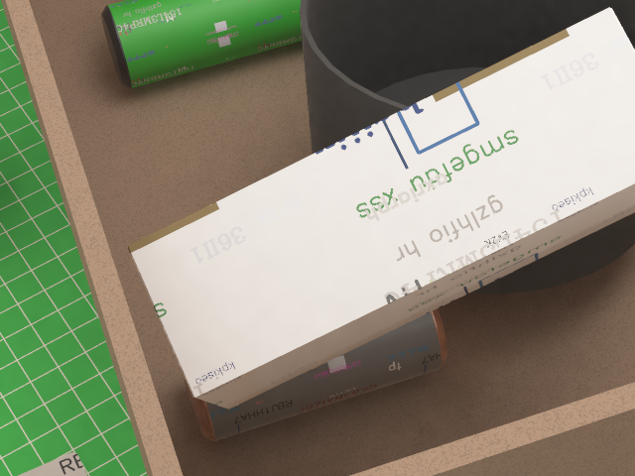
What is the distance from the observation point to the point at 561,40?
0.65 m

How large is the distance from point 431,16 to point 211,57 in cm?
14.0

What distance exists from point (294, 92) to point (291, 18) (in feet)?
0.15

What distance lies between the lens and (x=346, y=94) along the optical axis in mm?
750

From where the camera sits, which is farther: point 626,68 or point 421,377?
point 421,377

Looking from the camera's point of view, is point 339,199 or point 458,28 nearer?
point 339,199

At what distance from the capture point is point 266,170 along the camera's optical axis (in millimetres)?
922

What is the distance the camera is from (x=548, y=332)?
0.84 metres

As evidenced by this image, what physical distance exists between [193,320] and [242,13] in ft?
1.10

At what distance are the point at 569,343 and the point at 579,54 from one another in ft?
0.77

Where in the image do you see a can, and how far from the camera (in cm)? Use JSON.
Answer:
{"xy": [192, 34], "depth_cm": 93.5}

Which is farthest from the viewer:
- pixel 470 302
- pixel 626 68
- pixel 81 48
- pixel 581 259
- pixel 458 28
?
pixel 81 48

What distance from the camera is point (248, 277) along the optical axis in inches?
25.64

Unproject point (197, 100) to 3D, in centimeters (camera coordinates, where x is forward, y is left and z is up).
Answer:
(95.8, 7.5, 8.6)

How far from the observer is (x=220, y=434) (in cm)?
78.7

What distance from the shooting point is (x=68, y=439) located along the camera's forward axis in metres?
0.82

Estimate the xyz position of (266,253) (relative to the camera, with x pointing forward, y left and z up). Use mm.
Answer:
(652, 22, -7)

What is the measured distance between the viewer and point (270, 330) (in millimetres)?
646
